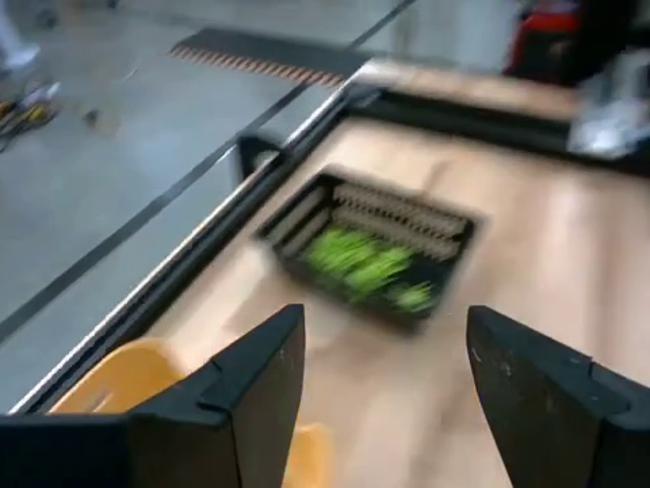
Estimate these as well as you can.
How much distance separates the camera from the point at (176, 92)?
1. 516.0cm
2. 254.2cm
2
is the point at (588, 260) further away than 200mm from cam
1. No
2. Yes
2
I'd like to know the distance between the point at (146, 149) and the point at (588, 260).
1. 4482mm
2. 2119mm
2
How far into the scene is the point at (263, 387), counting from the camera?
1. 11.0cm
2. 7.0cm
2
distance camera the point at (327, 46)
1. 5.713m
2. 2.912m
2
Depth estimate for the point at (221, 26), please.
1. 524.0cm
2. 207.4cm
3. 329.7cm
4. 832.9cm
3
